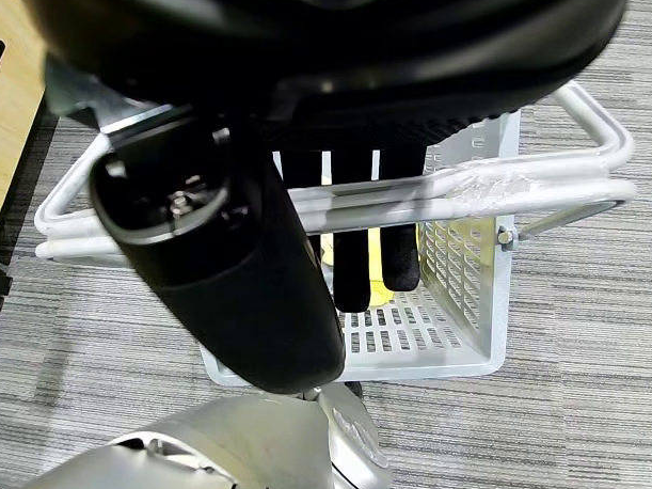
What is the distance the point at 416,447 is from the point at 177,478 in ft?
1.81

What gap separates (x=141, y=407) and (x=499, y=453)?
0.66 meters

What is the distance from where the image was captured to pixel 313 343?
0.07m

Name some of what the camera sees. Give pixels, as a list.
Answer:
- basket (456,350)

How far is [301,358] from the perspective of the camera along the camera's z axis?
0.237ft

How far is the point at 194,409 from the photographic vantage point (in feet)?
0.53

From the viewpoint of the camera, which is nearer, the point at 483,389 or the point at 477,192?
the point at 477,192

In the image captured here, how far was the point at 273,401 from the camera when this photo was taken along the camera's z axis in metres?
0.19

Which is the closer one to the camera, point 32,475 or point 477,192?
point 477,192

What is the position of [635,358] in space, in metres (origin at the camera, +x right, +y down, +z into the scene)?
(0.546, 0.201, 0.560)

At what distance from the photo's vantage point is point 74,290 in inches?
27.44

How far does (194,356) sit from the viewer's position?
63.6 cm

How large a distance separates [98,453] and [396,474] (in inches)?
22.21

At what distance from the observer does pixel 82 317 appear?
67.8cm

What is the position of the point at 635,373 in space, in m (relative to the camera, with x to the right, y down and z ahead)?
(0.541, 0.225, 0.553)

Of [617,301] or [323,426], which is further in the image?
[617,301]

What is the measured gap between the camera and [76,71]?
1.93 inches

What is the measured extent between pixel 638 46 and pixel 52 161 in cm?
137.7
